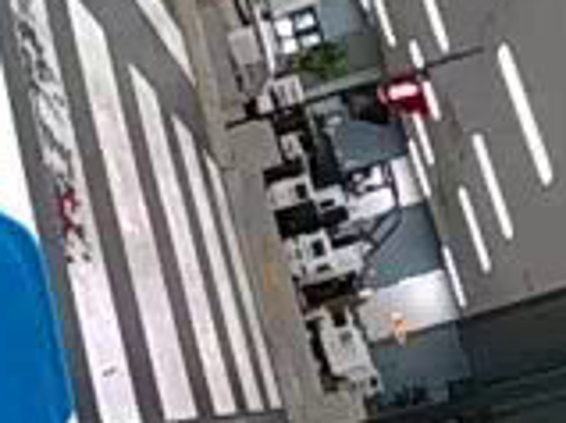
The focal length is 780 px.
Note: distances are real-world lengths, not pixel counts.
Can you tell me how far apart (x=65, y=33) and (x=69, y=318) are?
1.53 meters

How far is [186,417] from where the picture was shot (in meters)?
3.58

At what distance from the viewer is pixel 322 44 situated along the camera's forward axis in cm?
711.9

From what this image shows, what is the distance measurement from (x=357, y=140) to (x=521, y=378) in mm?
5804

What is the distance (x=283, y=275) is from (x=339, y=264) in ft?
1.78

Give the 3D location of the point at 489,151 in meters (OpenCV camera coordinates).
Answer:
(1.705, -0.490, 6.772)

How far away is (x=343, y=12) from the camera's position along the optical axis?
7130mm

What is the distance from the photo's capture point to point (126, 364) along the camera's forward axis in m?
2.98

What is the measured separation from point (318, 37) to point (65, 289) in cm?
498.4

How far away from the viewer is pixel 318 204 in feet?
23.91

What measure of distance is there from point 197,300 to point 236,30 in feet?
11.59

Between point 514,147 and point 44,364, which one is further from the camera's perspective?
point 514,147

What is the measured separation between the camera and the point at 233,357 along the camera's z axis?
4.94m

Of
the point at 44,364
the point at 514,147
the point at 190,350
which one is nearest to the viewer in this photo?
the point at 44,364

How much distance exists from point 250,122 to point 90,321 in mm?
4595

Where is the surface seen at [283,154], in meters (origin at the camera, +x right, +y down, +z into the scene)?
(-0.023, -0.511, 7.233)

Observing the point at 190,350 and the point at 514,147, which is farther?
the point at 514,147

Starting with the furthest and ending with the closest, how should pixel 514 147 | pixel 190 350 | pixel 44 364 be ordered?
pixel 514 147
pixel 190 350
pixel 44 364

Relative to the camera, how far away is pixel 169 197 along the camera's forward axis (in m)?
4.66

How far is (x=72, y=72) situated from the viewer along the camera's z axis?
3468 millimetres

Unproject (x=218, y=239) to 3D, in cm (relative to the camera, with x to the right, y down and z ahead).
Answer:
(-49.8, 22.1, 584.8)

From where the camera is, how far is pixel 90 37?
391.9 cm
